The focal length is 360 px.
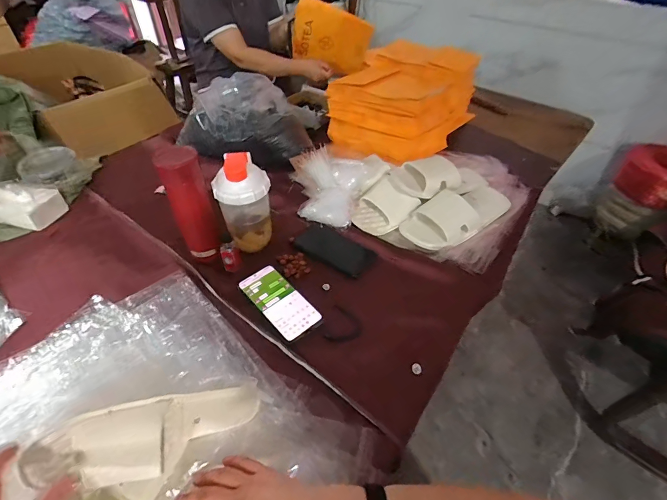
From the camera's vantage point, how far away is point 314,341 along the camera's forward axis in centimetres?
58.6

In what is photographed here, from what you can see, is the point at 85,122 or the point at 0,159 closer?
the point at 0,159

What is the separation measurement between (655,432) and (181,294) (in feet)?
4.903

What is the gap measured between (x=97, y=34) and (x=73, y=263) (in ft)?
6.515

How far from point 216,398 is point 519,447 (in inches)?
45.40

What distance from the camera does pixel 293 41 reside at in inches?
54.00

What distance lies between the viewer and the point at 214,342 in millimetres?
572

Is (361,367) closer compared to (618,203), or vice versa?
(361,367)

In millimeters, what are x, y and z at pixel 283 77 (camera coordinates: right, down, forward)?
(-193, -664, 1405)

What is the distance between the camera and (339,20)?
1.361 meters

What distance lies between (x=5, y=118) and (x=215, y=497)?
153.7cm

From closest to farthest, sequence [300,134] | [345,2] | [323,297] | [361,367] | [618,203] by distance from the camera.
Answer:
[361,367] → [323,297] → [300,134] → [618,203] → [345,2]

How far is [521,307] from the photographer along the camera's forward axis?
5.696 ft

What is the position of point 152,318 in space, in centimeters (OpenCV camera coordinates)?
(-30.3, 11.4, 60.8)

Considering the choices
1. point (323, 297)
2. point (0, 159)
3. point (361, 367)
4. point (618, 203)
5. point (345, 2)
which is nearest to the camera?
point (361, 367)

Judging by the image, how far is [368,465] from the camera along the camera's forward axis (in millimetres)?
453

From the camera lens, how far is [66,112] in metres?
1.309

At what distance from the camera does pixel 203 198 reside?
645mm

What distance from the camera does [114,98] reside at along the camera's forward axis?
1412 millimetres

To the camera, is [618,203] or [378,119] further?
[618,203]

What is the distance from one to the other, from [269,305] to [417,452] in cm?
87.2

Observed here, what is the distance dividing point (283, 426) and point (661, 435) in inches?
53.79

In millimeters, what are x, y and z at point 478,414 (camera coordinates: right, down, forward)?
(503, 570, 1263)
